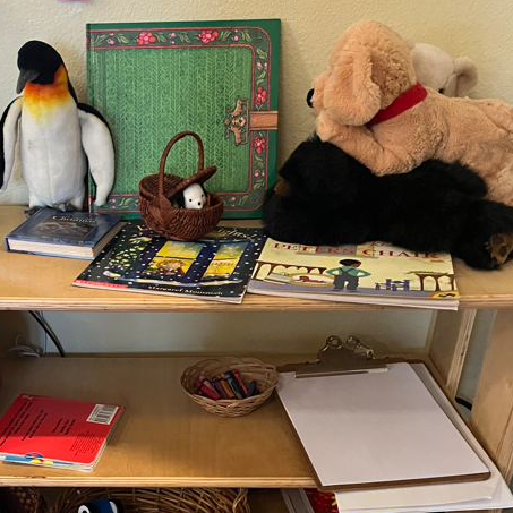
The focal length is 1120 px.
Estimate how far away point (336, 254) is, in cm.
140.5
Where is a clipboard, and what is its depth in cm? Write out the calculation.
Pixel: (372, 422)
Edges: (281, 375), (485, 479)
Size in pixels = sqrt((485 - 281)^2 + (479 - 375)^2) = 229 px
Physical size ≈ 30.9 cm
Depth = focal length * physical size / size in pixels = 1120 * 30.9 / 229 = 151.1 cm
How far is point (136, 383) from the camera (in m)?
1.650
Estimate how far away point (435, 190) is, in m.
1.388
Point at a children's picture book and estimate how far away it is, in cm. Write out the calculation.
Pixel: (357, 274)
Edges: (255, 267), (454, 281)
Size in pixels = sqrt((454 - 255)^2 + (281 - 267)^2) = 199 px
Physical size ≈ 24.0 cm
Depth = focal length * physical size / size in pixels = 1120 * 24.0 / 199 = 135.1 cm
